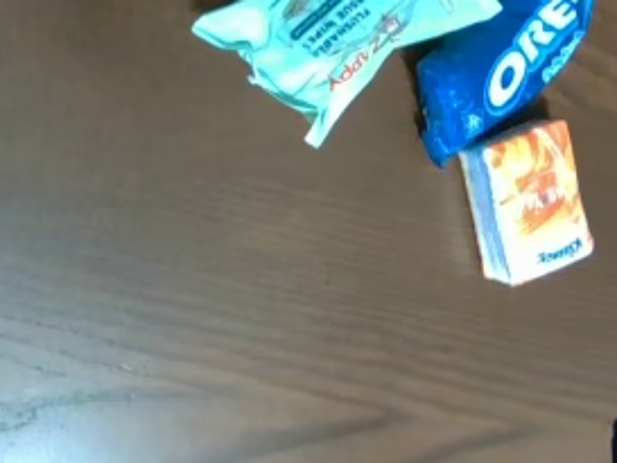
To grasp the orange box, the gripper must open about 2.1 inches.
The orange box sits 14.2 inches from the camera.
